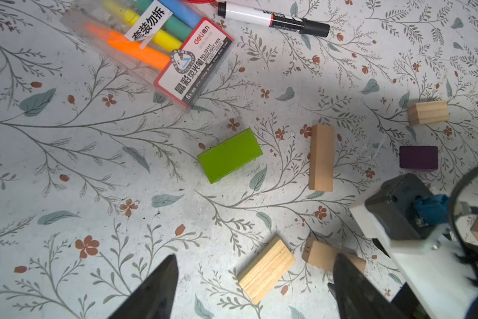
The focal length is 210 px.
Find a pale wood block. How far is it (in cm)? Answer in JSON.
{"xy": [269, 265], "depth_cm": 21.9}
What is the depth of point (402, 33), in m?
0.321
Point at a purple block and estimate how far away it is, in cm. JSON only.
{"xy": [418, 157], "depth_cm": 28.2}
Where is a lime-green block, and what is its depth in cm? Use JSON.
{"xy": [237, 151], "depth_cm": 20.9}
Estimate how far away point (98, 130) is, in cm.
20.6
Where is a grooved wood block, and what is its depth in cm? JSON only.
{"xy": [426, 113], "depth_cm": 29.5}
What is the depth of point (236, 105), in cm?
24.4
